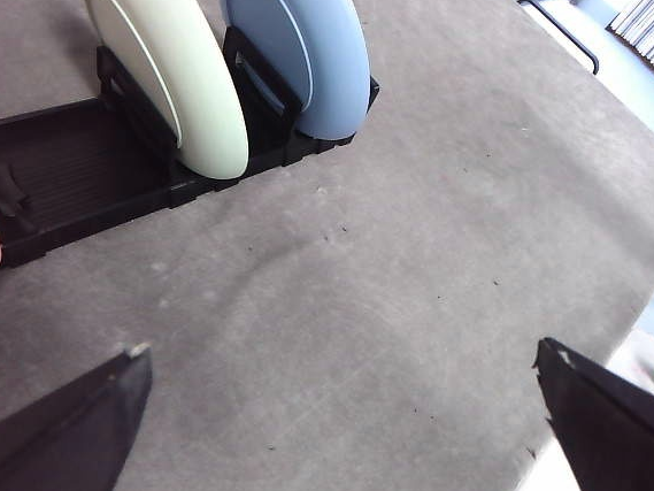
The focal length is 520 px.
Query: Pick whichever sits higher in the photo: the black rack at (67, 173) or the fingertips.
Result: The black rack at (67, 173) is higher in the photo.
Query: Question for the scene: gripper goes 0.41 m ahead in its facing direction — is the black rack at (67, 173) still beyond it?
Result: nope
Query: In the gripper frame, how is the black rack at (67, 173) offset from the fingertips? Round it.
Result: The gripper should go 0.22 m left, 0.03 m down and 0.30 m forward.
